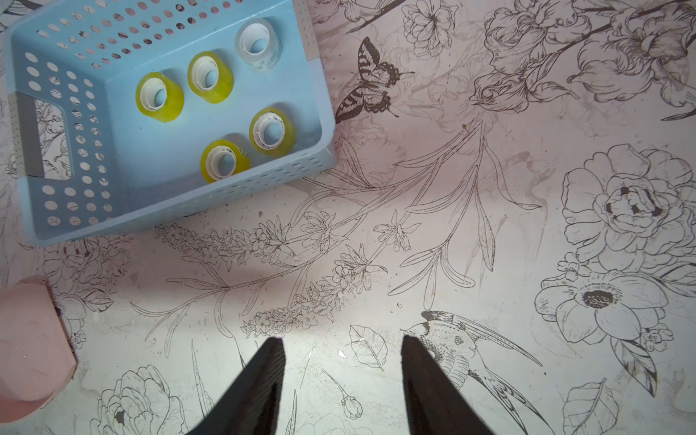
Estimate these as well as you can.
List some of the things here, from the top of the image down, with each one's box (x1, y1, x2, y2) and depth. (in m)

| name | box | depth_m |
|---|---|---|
| blue plastic basket | [4, 0, 336, 246] | 0.305 |
| clear tape roll | [235, 19, 282, 72] | 0.283 |
| yellow tape roll | [188, 51, 233, 104] | 0.292 |
| yellow tape roll | [136, 72, 184, 123] | 0.301 |
| yellow tape roll | [249, 108, 296, 157] | 0.274 |
| yellow tape roll | [200, 140, 250, 183] | 0.283 |

